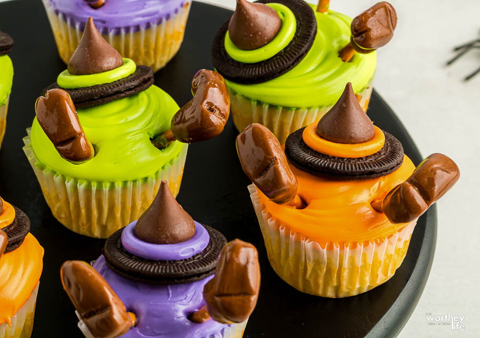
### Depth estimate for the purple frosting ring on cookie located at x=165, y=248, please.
0.354 m

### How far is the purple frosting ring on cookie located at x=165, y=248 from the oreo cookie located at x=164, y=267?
0.007 m

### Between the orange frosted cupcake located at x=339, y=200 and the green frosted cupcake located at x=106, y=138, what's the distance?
0.099 m

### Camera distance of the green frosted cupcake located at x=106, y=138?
0.416 m

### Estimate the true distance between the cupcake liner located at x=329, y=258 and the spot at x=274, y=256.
0.030 m

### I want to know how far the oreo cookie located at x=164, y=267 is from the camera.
0.352 m

